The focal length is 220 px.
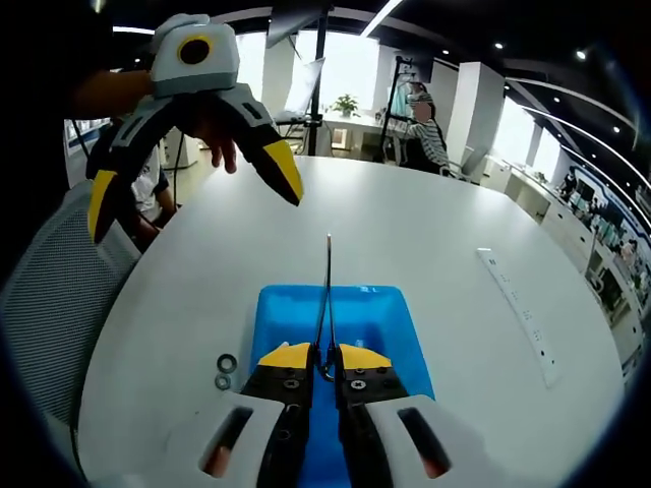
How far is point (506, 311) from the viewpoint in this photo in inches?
8.93

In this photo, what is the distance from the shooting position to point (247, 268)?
9.94 inches

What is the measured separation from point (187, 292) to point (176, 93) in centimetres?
21.0

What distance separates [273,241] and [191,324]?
16.1 cm

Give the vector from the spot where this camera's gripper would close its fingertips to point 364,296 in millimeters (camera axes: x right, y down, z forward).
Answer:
(29, -20, 58)

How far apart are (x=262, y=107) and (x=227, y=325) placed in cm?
20.6

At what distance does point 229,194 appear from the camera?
1.320 ft

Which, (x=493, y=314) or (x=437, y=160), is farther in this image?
(x=437, y=160)

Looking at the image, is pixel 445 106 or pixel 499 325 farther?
pixel 445 106

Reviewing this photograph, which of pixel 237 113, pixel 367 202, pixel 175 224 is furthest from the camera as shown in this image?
pixel 367 202

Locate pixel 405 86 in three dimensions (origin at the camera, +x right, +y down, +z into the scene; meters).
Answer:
(0.655, -1.351, 1.331)

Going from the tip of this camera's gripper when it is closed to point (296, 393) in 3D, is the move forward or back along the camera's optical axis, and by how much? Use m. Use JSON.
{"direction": "back", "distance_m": 0.065}

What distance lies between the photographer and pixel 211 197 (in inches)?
15.26

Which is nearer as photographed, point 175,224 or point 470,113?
point 175,224

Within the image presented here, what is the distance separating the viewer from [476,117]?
103.59 inches

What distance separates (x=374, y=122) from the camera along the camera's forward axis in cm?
221.8

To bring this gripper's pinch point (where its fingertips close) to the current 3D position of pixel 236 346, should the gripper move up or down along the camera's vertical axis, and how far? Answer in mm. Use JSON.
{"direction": "down", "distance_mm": 29}

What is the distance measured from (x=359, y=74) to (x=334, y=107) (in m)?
1.286

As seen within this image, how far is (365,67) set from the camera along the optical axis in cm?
283.2

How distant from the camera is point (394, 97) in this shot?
142.2 cm

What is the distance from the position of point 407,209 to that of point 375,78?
4017 millimetres

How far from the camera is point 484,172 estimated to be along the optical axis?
3.199m

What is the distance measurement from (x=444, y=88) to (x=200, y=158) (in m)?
4.632

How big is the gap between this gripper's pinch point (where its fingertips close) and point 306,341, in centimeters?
7.0

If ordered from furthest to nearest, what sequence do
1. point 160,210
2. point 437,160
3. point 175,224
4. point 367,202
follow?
point 437,160
point 160,210
point 367,202
point 175,224

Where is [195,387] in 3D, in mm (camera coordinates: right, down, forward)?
(-114, 121, 132)

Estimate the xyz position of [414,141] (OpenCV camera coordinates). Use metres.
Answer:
(0.931, -1.138, 1.951)
